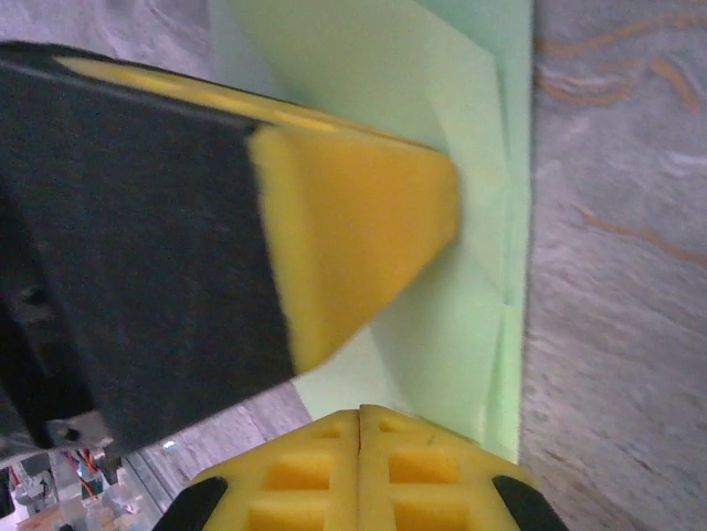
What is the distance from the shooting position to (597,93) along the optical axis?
0.203 feet

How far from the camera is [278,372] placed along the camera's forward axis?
0.06 m

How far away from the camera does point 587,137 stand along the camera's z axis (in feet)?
0.21

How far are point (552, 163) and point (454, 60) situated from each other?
26mm

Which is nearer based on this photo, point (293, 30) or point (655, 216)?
point (655, 216)

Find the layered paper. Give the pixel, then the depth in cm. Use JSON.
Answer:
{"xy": [470, 299], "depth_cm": 8.4}

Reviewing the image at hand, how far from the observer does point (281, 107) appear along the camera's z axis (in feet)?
0.24

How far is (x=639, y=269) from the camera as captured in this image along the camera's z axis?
63 millimetres

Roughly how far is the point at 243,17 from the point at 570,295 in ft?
0.35

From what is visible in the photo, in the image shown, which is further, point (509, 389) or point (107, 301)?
point (509, 389)

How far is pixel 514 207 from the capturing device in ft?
0.24

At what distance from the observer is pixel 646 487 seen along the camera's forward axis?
6.9cm

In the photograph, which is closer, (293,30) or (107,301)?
(107,301)

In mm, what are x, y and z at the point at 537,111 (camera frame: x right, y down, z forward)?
(29, -25, 68)

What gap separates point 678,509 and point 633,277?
3.7 cm

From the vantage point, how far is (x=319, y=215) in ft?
0.19

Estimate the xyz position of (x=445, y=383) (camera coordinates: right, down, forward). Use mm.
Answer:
(20, 25, 93)

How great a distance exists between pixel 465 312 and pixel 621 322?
2.7 cm
